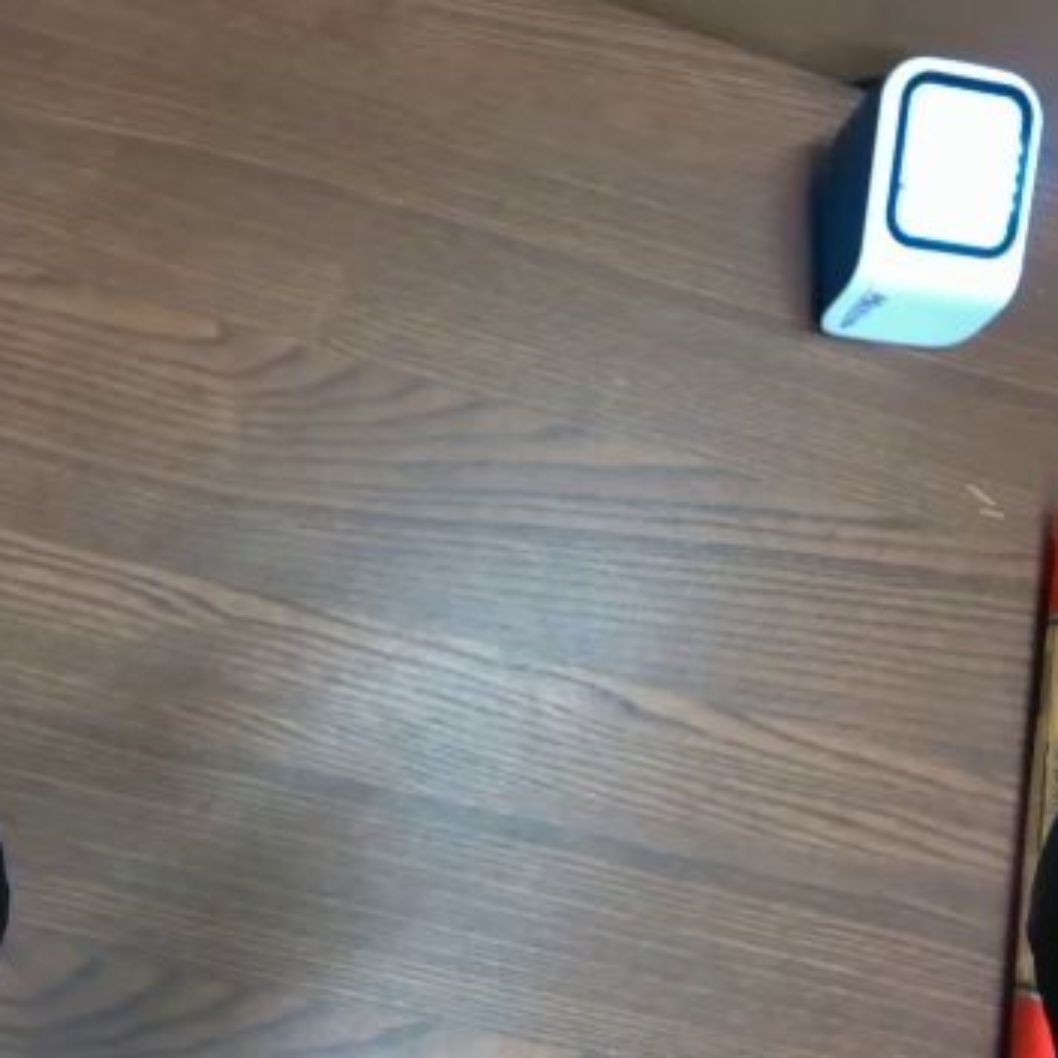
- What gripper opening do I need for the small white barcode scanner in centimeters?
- Roughly 10.8cm
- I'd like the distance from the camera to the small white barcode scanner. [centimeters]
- Roughly 47.7cm
